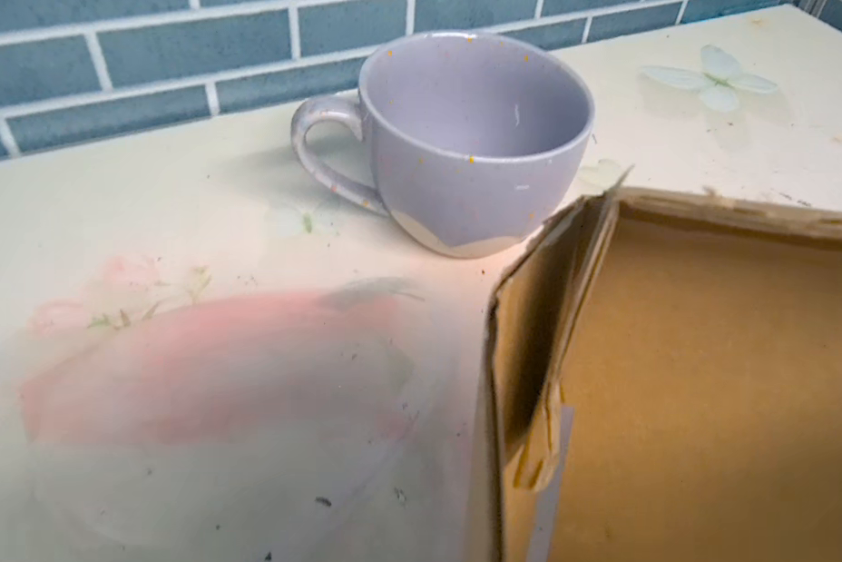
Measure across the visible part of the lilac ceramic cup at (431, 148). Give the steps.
True span ≈ 12.2 cm
Endpoints: (392, 217), (498, 35)
Span in pixels = sqrt((498 - 392)^2 + (217 - 35)^2) = 211 px
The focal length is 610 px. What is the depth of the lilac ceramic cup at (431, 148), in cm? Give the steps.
Distance from the camera = focal length * true span / span in pixels = 610 * 12.2 / 211 = 35.3 cm
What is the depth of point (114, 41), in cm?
37.6
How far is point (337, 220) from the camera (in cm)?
34.4
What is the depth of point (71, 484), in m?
0.233
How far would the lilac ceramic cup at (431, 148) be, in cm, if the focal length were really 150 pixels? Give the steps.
Distance from the camera = focal length * true span / span in pixels = 150 * 12.2 / 211 = 8.7 cm
